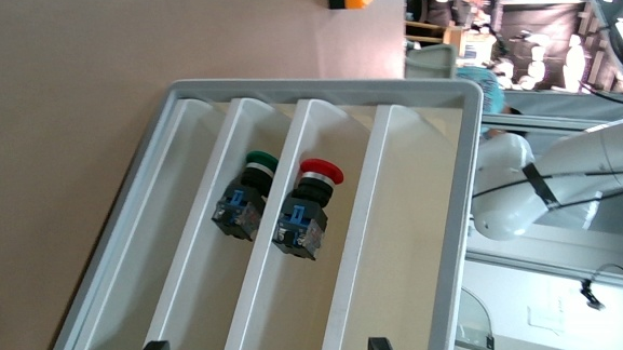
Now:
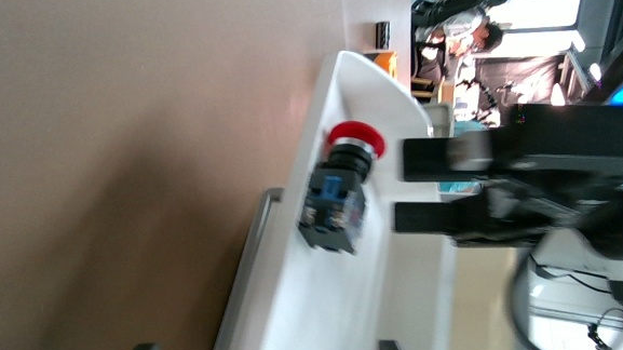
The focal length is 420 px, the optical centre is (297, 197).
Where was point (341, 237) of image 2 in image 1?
moved
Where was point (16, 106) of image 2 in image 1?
out of view
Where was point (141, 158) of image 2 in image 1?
out of view
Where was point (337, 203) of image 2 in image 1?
moved
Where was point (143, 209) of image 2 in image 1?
out of view
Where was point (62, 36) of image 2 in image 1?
out of view
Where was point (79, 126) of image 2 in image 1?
out of view
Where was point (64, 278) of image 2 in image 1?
out of view
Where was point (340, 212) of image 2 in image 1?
moved
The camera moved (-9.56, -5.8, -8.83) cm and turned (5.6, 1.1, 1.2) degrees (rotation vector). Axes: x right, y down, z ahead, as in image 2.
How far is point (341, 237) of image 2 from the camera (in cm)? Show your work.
Same point in image 1: it moved, so can't triangulate
Estimated depth ~ 24.4 cm
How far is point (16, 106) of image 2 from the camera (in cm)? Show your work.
Same point in image 1: out of view, so can't triangulate
Estimated depth ~ 22.7 cm
